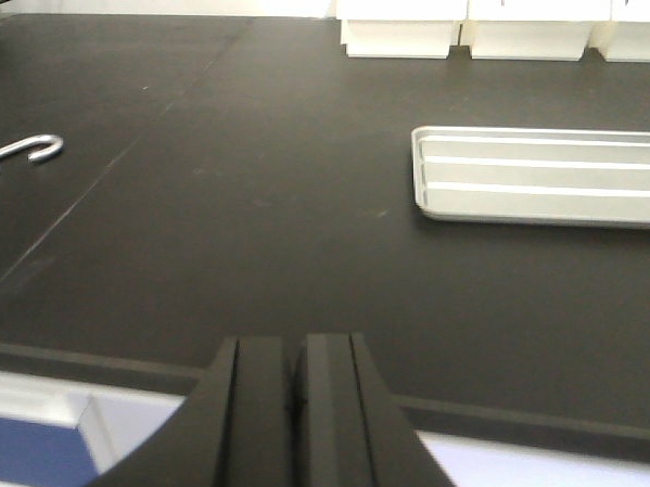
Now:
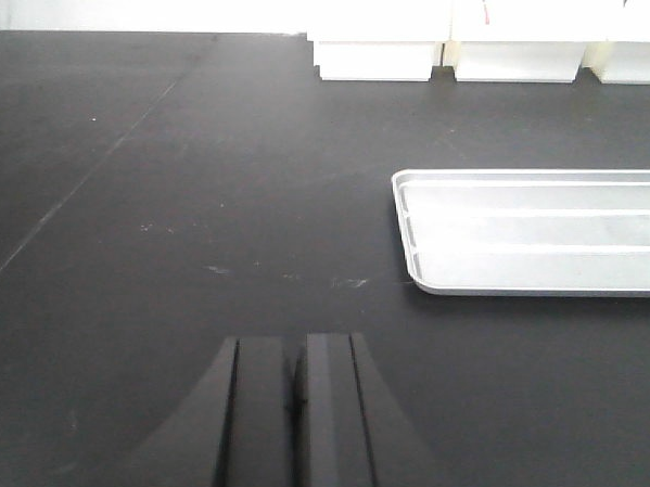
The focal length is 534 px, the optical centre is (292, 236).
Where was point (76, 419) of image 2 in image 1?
[153, 300]
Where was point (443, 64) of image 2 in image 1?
[460, 44]
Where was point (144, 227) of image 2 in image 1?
[196, 171]
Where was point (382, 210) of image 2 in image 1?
[401, 161]
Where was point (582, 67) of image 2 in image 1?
[588, 47]
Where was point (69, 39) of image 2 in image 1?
[116, 22]
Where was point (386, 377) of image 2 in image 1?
[399, 277]
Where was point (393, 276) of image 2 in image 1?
[408, 209]
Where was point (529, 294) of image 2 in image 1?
[522, 222]
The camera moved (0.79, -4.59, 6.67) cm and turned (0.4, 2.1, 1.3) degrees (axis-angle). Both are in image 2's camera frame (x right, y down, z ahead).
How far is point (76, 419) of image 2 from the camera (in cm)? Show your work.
Same point in image 1: (153, 300)
Lens distortion: small
With the camera's turn undone = (153, 300) rotated by (-0.4, -2.1, -1.3) degrees = (133, 308)
Parallax in y = 308 - 419 = -111 px
Pixels from centre = 308 - 236 = 72 px
Depth = (focal length * move down - pixels from centre * move ahead) / parallax = (534 * (-4.59) - 72 * 6.67) / (-111) = (-2451.06 - 480.24) / (-111) = -2931.3 / (-111) = 26.4 cm
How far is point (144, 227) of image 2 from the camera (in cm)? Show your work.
Same point in image 1: (196, 171)
Lens distortion: small
With the camera's turn undone = (196, 171) rotated by (-0.4, -2.1, -1.3) degrees = (174, 177)
Parallax in y = 177 - 227 = -50 px
Pixels from centre = 177 - 236 = -59 px
Depth = (focal length * move down - pixels from centre * move ahead) / parallax = (534 * (-4.59) - (-59) * 6.67) / (-50) = (-2451.06 - (-393.53)) / (-50) = -2057.53 / (-50) = 41.2 cm
